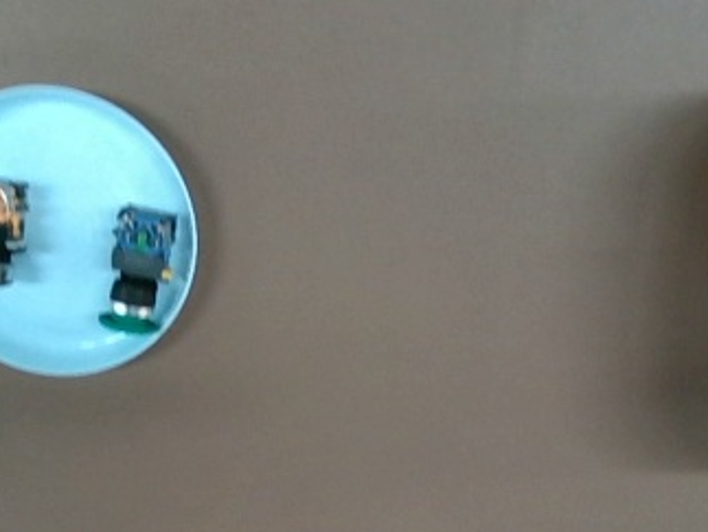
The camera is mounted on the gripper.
(1) Less than 100 centimetres between the lens and the point at [503, 75]?
Solution: yes
(2) Depth to the point at [305, 1], please. Round it. Don't use digits.
Solution: fifty-three centimetres
(3) Please tell me the depth of the point at [571, 51] as seen from the camera. Round it. Don't use digits.
Solution: fifty-four centimetres
(4) please estimate depth for the point at [542, 338]
Round it. Don't use digits.
Solution: fifty-eight centimetres
(5) Depth reading at the point at [356, 272]? Round it. Don't use digits.
Solution: fifty-six centimetres
(6) From the camera, how far is the point at [621, 471]? Round it. Don't use digits.
Solution: sixty centimetres
(7) Give me the direct distance from the point at [542, 338] to the point at [571, 51]. Round it. Don't use digits.
Solution: eighteen centimetres
